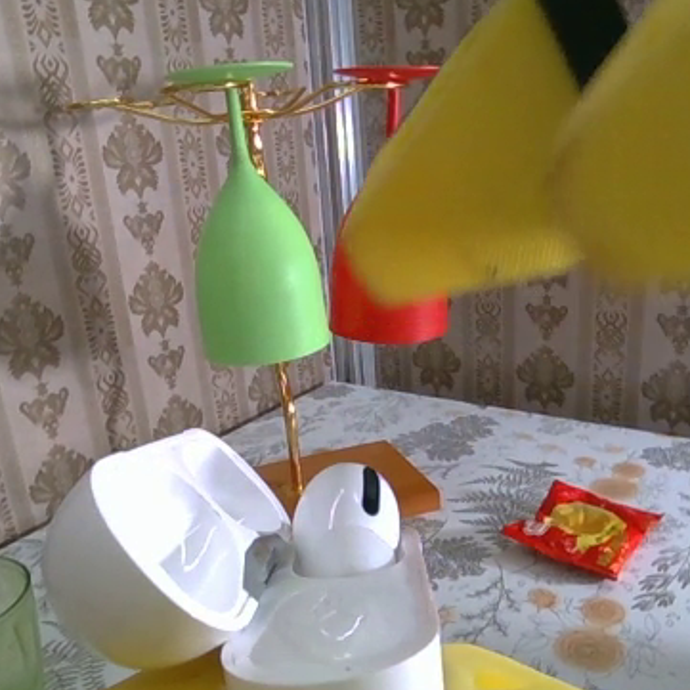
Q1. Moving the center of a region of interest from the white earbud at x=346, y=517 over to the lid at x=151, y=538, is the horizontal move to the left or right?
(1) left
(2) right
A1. (1)

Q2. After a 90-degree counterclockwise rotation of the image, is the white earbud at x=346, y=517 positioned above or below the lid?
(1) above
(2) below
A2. (1)

